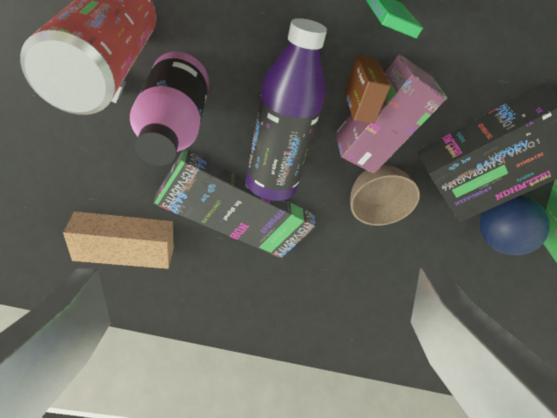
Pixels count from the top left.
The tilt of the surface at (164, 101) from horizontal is 58°.
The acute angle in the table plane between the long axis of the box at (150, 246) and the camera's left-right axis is 10°.
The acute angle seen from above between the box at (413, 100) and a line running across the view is 59°.
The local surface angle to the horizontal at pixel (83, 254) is 0°.
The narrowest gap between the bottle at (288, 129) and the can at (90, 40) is 4.0 inches.
